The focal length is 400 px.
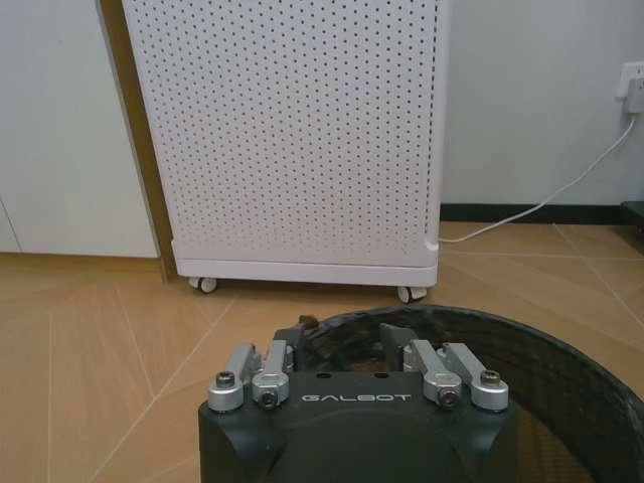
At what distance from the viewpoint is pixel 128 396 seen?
2.063ft

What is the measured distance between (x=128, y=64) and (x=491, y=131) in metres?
0.932

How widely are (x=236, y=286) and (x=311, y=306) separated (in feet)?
0.675

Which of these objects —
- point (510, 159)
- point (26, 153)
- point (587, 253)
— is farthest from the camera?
point (510, 159)

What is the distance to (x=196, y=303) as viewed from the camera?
0.878 m

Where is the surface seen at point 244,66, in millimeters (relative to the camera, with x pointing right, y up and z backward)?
(-135, 309, -670)

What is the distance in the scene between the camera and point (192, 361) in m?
0.700

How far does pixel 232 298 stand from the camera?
89.5 centimetres

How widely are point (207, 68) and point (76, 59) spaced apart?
29.5cm

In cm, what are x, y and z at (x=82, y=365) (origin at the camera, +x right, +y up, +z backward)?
(-43.1, -20.9, -70.4)

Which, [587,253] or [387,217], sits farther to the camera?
[587,253]

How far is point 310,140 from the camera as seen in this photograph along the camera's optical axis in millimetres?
700

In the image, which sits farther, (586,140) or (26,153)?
(586,140)

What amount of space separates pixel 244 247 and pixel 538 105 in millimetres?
882

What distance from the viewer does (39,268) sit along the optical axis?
1080 mm

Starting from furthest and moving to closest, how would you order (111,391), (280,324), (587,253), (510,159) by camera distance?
(510,159) → (587,253) → (280,324) → (111,391)

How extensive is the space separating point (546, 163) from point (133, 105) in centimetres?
107.8

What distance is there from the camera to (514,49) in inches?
40.56

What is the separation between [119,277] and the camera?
100.5 centimetres

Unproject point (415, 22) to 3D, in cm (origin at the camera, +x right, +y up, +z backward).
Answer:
(13.9, 34.3, -59.7)

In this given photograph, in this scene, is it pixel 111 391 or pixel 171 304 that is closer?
pixel 111 391

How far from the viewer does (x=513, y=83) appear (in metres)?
1.062

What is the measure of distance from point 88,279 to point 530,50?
4.216 feet
